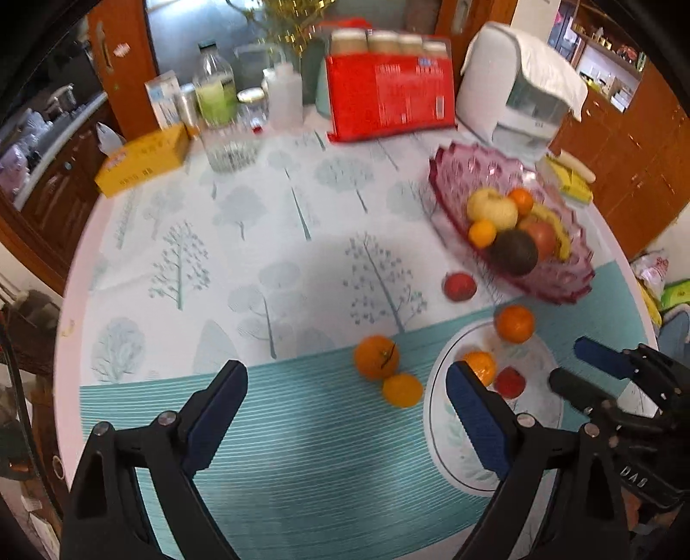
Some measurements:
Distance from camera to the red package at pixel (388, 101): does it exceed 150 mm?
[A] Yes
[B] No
A
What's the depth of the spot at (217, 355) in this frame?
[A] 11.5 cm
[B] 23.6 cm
B
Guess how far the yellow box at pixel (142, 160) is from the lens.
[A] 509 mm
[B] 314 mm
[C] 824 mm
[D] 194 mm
B
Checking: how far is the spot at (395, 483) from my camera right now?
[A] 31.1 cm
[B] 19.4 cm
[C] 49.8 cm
B
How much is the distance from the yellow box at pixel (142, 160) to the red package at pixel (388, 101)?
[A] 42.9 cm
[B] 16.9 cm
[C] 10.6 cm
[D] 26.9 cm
A
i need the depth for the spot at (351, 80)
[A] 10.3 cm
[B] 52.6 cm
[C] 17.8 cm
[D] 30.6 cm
D
